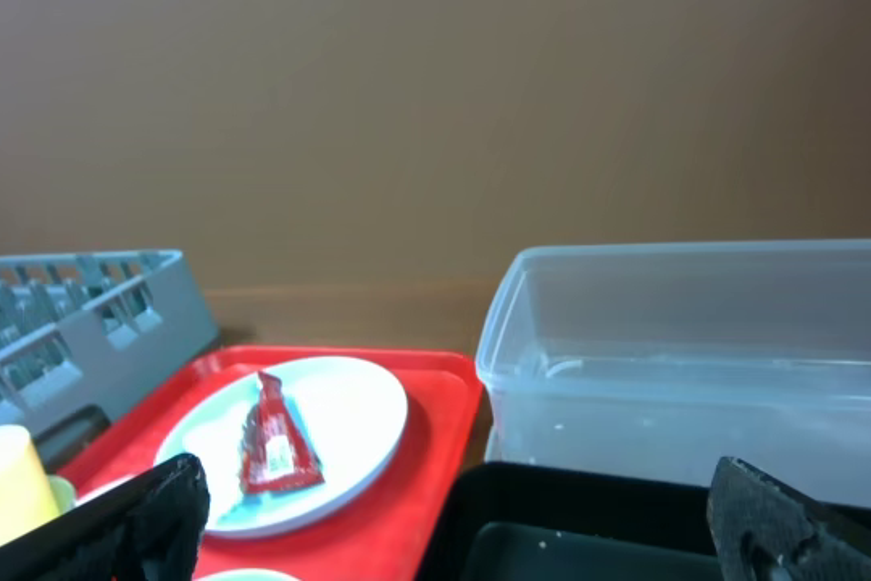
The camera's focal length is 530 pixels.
> Give the 3D coordinates of the red wrapper relative to the camera origin, in cm, with the axis convention x right, y down, z forward.
(-12.3, 11.5, 35.7)
> In cm, what are the coordinates of the yellow cup in a camera-aligned frame (x right, y down, z forward) whose origin is the gripper's fingertip point?
(-23.4, 7.5, 17.2)
